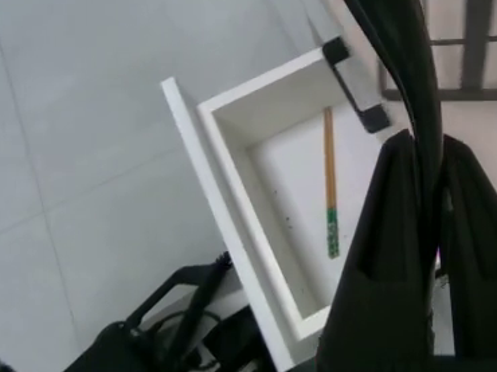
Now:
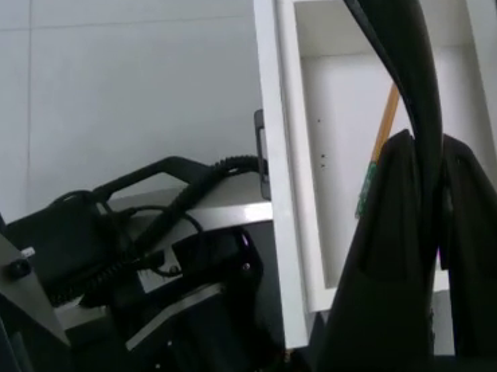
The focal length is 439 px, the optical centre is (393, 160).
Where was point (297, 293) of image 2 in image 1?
[272, 328]
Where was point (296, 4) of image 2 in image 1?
[214, 112]
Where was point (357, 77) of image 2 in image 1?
[294, 146]
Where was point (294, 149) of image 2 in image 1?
[245, 221]
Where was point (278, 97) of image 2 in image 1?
[216, 187]
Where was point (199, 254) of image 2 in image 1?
[224, 343]
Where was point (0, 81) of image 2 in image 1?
[31, 262]
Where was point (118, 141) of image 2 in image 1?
[140, 275]
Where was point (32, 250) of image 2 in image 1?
out of view
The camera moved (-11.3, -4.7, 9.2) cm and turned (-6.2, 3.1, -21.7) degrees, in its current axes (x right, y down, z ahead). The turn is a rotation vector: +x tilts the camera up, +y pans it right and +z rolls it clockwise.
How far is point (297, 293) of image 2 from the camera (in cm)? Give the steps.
In image 1: (272, 328)
Lens distortion: small
Without the rotation = (272, 328) rotated by (6.2, -3.1, 21.7) degrees = (206, 220)
Parallax in x = 206 - 297 = -91 px
Pixels from centre = 206 - 393 = -187 px
Depth = (focal length * move right - pixels from centre * move ahead) / parallax = (439 * (-11.3) - (-187) * 9.2) / (-91) = (-4960.7 - (-1720.4)) / (-91) = -3240.3 / (-91) = 35.6 cm
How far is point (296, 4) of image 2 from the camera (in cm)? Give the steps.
In image 1: (214, 112)
Lens distortion: small
Without the rotation = (214, 112) rotated by (6.2, -3.1, 21.7) degrees = (222, -9)
Parallax in x = 222 - 296 = -74 px
Pixels from centre = 222 - 393 = -171 px
Depth = (focal length * move right - pixels from centre * move ahead) / parallax = (439 * (-11.3) - (-171) * 9.2) / (-74) = (-4960.7 - (-1573.2)) / (-74) = -3387.5 / (-74) = 45.8 cm
